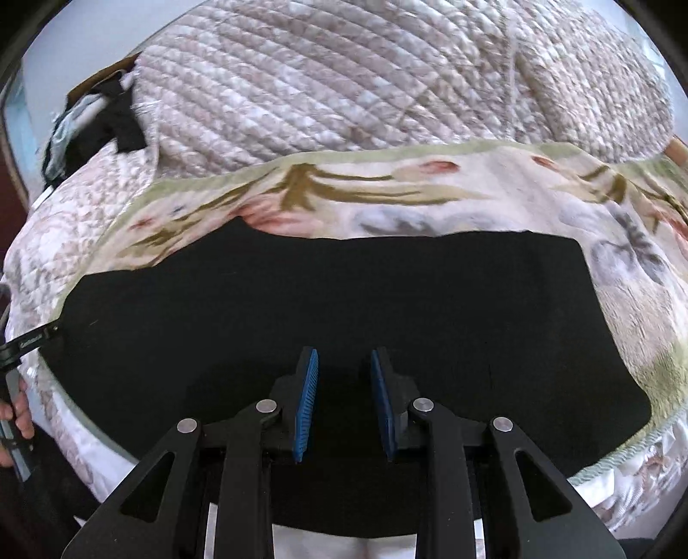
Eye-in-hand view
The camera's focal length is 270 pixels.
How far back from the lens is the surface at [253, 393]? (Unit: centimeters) Approximately 13.3 centimeters
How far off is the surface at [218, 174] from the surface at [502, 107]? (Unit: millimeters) Approximately 604 millimeters
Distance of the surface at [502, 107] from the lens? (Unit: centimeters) Approximately 34.3 centimeters
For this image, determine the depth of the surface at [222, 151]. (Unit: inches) Approximately 18.1 inches
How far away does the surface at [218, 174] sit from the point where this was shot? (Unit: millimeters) Approximately 501 millimeters
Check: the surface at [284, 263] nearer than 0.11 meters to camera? No
